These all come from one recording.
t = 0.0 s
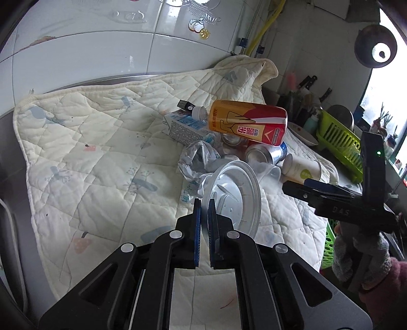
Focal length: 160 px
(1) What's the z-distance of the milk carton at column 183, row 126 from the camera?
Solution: Around 30.2 cm
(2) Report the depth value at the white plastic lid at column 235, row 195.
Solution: Around 16.2 cm
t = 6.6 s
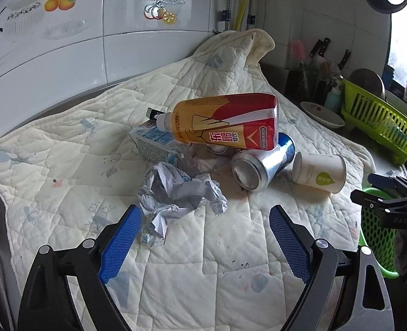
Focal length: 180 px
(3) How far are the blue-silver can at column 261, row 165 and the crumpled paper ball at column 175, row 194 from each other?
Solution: Around 11.4 cm
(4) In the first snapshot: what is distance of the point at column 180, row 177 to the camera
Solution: Around 25.1 cm
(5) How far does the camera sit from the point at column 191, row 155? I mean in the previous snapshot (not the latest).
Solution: Around 24.3 cm
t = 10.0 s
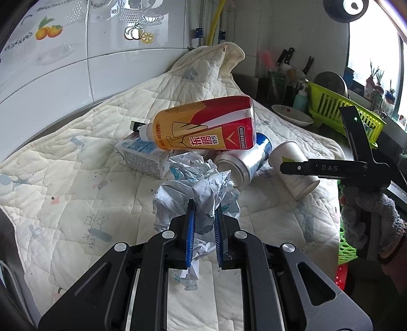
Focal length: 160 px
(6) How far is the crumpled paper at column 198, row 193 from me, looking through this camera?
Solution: Around 10.5 cm
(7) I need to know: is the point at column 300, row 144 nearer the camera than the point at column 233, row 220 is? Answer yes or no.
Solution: No
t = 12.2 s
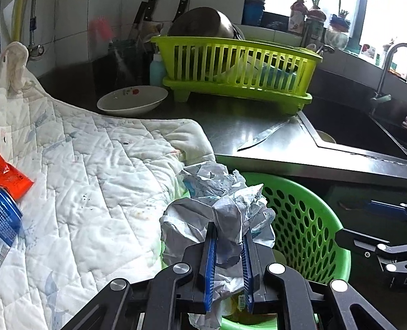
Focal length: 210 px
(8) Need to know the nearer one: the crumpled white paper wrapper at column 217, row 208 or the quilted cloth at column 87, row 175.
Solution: The crumpled white paper wrapper
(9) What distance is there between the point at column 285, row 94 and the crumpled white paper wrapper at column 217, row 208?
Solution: Around 45.4 cm
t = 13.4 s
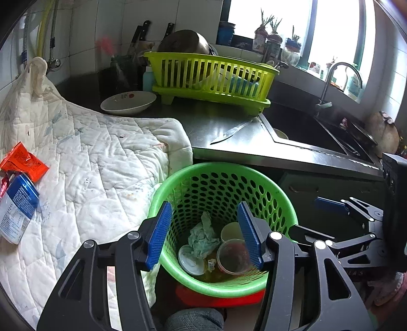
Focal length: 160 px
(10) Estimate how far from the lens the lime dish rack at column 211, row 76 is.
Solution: Around 41.9 cm
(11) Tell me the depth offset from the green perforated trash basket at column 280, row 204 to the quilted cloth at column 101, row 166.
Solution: Around -5.8 cm
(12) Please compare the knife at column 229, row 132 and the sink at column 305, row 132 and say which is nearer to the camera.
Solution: The knife
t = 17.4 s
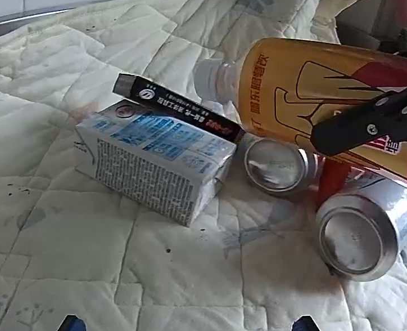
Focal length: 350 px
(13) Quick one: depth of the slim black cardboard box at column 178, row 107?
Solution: Around 27.9 cm
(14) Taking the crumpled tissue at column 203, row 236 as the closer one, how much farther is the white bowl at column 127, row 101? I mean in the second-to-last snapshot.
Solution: Around 9.7 cm
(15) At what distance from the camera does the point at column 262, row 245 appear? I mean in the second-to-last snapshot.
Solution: Around 7.1 cm
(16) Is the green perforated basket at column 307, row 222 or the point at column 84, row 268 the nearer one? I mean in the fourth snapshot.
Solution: The point at column 84, row 268
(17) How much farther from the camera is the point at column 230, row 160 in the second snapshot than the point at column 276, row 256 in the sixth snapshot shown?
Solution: 8.1 cm
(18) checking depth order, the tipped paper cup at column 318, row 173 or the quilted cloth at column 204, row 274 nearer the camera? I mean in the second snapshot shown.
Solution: The quilted cloth
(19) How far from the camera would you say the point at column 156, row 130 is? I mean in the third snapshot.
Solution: Around 21.3 cm
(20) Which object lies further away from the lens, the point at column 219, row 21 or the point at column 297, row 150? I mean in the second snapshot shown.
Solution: The point at column 219, row 21
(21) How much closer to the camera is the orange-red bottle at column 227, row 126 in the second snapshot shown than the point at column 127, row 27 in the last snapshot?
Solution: 13.0 cm
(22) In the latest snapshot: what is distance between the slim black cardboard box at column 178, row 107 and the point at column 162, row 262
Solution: Around 12.8 cm
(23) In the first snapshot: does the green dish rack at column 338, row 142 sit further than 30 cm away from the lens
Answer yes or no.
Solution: Yes
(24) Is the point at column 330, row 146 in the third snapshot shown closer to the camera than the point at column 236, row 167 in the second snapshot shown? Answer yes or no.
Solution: No
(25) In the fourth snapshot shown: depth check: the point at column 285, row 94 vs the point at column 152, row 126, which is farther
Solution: The point at column 285, row 94
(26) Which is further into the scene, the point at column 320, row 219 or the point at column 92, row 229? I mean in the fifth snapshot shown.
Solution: The point at column 320, row 219
